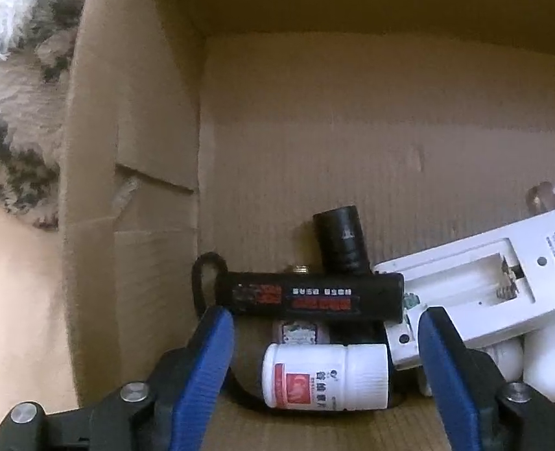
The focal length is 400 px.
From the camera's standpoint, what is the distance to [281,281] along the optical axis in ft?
0.521

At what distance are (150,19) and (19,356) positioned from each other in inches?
7.38

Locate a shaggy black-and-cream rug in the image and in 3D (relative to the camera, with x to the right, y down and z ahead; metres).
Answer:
(0,72), at (-0.140, -0.072, 0.153)

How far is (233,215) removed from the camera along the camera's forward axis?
0.593 ft

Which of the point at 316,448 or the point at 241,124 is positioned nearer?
the point at 316,448

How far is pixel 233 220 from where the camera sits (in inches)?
7.11

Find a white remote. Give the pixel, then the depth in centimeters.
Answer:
(515, 277), 13.8 centimeters

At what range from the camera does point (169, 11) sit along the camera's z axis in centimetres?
13.1

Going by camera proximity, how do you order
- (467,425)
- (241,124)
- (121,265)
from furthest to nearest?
(241,124) > (121,265) > (467,425)

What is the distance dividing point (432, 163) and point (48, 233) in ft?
0.692

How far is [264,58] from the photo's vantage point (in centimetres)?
17.9

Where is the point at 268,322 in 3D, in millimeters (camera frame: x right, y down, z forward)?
(-5, 43, 177)

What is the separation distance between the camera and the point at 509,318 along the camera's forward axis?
0.130 metres

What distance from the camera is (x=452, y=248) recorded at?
0.153 metres

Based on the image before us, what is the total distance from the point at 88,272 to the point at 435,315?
0.093 metres

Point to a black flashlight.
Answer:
(342, 231)

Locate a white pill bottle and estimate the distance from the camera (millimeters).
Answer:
[327,377], 136 millimeters

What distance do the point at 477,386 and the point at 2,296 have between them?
0.797ft

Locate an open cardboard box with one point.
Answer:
[136, 169]

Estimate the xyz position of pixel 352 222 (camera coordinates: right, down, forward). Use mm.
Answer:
(30, -1, 161)

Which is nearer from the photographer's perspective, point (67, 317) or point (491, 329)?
point (67, 317)

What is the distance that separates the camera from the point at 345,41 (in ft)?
0.577
